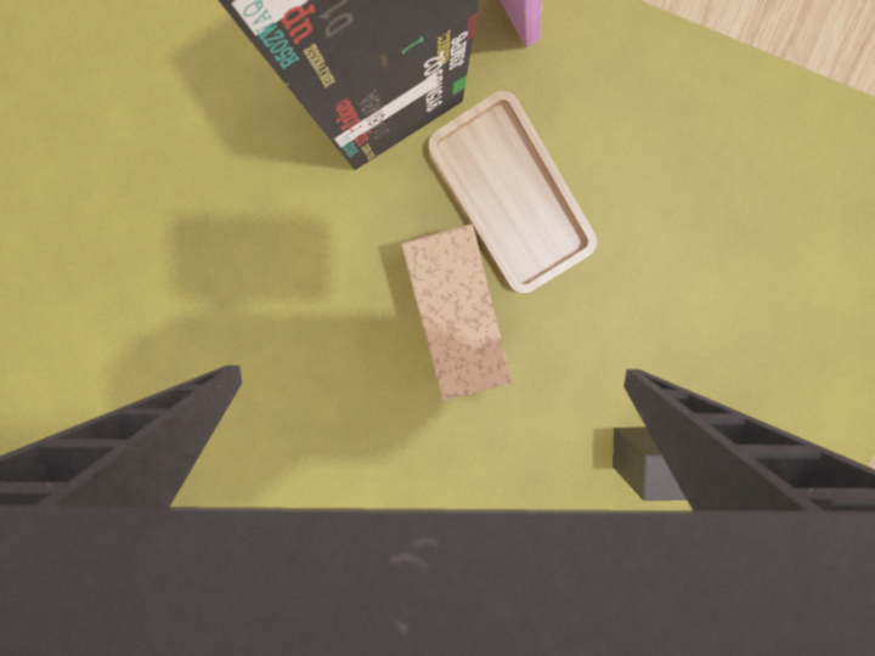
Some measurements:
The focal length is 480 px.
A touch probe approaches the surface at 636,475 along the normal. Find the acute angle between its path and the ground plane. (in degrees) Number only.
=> 0
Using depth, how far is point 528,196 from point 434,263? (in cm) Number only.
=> 7
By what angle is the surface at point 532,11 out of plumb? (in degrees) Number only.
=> 0
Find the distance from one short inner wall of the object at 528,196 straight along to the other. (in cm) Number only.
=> 8
